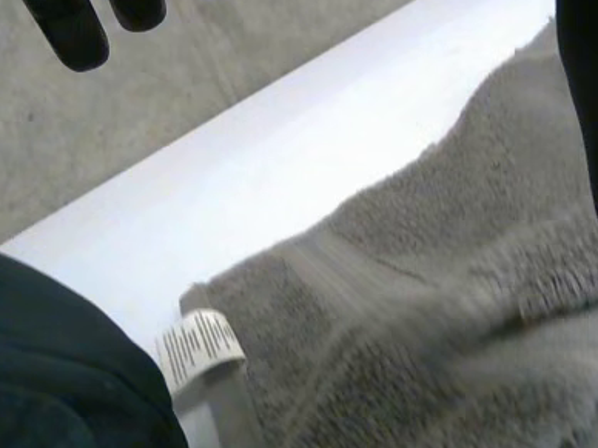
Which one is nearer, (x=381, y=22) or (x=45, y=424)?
(x=45, y=424)

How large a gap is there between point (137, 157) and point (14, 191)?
0.134 metres

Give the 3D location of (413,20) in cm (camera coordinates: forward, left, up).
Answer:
(71.3, -13.8, 24.5)

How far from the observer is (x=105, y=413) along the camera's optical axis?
0.193 m

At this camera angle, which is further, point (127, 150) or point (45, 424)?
point (127, 150)

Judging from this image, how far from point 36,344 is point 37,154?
506 mm

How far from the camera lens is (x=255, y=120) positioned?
2.090ft

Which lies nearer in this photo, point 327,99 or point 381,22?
point 327,99

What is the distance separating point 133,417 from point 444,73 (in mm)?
409

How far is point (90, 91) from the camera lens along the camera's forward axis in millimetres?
661

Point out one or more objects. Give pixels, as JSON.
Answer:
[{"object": "white label", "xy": [198, 351]}]

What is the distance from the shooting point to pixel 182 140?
0.700 metres

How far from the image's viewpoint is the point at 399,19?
753 mm

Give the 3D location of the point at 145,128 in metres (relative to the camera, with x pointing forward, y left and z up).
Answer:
(0.698, 0.176, 0.111)

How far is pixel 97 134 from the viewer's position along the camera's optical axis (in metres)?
0.676

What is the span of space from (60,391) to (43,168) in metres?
0.523

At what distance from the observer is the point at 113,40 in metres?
0.657

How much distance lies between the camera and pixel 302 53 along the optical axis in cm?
76.3
